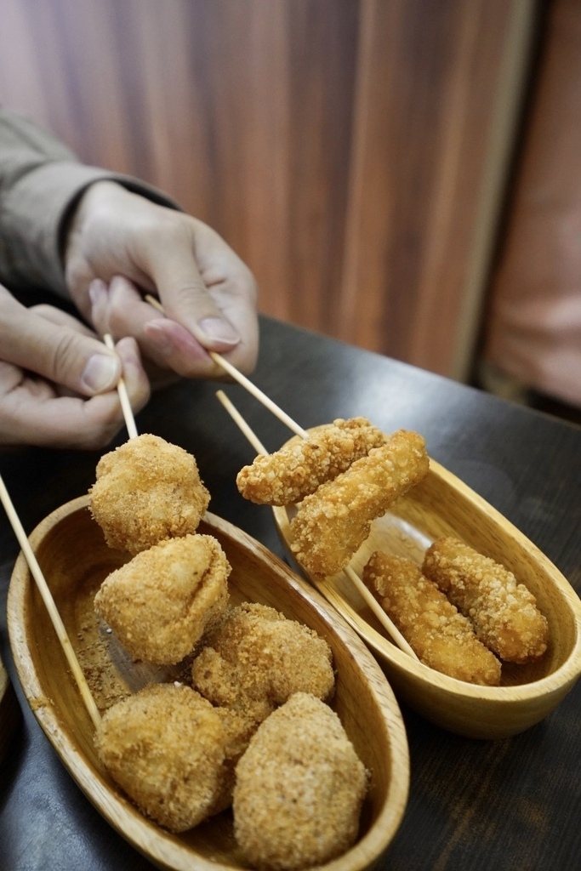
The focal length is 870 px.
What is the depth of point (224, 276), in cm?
45.3
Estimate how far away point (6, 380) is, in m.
0.39
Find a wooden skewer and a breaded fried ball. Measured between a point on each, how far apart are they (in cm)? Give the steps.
Wooden skewer: pixel (347, 571), depth ≈ 33.7 cm
Breaded fried ball: pixel (167, 754), depth ≈ 27.9 cm
Difference in the image plane ≈ 7.9 cm
Depth difference = 33.7 - 27.9 = 5.8 cm
Straight-line distance = sqrt(difference in the image plane^2 + depth difference^2) = sqrt(7.9^2 + 5.8^2) = 9.8 cm
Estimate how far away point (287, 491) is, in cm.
33.8
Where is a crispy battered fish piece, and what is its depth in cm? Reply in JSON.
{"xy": [307, 463], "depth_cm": 34.2}
